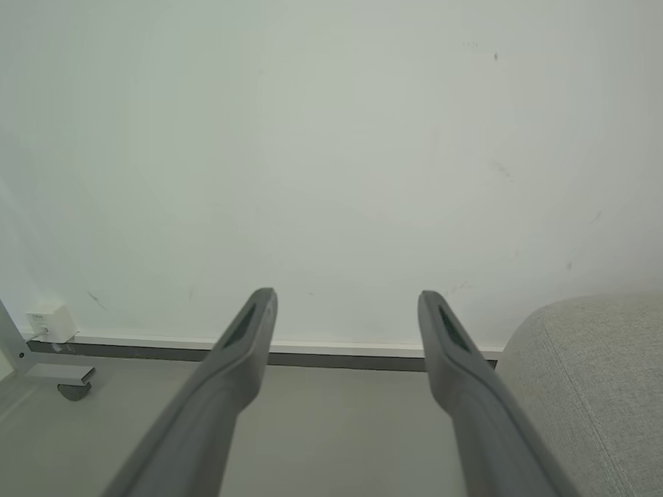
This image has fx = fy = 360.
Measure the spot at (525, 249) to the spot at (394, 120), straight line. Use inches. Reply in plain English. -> A string stretched from the spot at (525, 249) to the spot at (394, 120) would measure 12.4 inches.
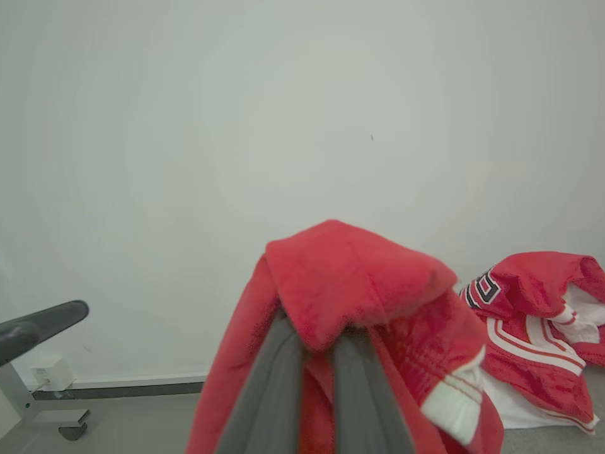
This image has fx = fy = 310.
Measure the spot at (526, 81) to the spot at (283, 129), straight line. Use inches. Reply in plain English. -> A string stretched from the spot at (526, 81) to the spot at (283, 129) would measure 17.6 inches.
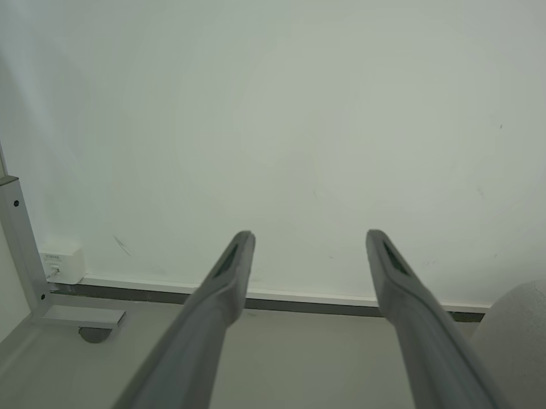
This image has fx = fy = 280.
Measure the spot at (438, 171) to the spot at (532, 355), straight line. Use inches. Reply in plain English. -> A string stretched from the spot at (438, 171) to the spot at (532, 355) would measure 16.5 inches.
